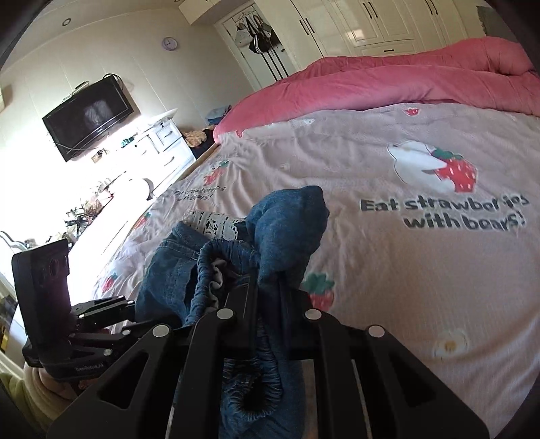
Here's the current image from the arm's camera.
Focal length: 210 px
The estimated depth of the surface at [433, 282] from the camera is 140mm.
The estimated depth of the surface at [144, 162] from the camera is 1334mm.
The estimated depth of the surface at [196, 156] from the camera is 1665mm.
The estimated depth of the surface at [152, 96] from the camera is 1590mm.
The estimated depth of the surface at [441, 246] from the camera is 156mm.
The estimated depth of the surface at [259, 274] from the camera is 114mm.
